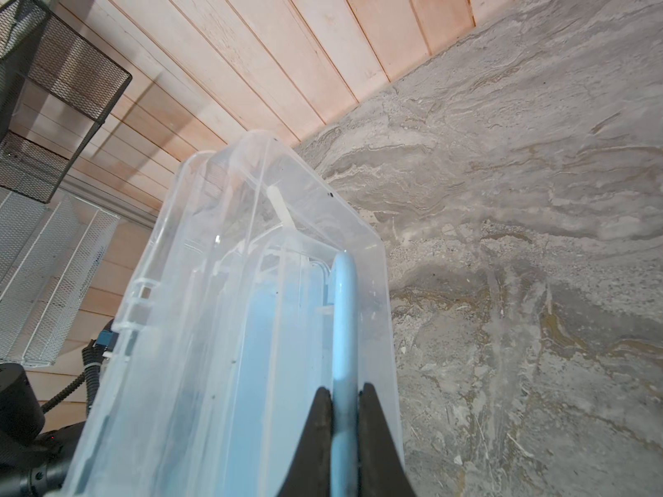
dist the surface at (452, 87) to the surface at (402, 34): 129 mm
lens-to-surface at (39, 476) distance: 254 mm
the surface at (452, 87) distance to camera: 353 mm
range to the surface at (56, 154): 607 mm
